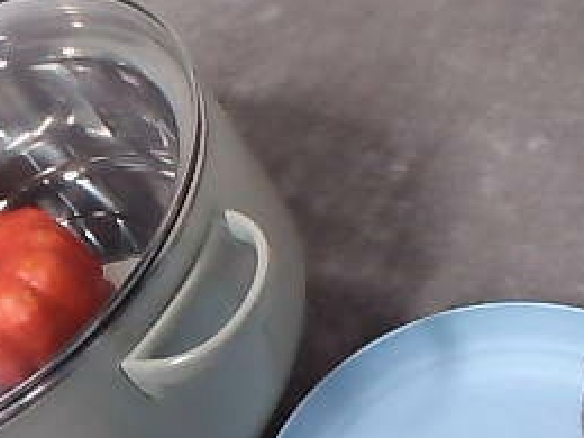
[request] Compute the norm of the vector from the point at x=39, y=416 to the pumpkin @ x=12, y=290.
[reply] 4 inches
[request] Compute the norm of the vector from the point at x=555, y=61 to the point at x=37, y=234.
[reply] 11 inches
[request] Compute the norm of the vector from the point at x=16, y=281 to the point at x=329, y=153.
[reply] 8 inches
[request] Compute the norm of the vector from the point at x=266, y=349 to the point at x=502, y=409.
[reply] 4 inches
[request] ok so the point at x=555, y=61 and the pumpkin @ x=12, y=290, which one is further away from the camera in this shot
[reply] the point at x=555, y=61
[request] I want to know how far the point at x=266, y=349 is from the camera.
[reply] 16 inches
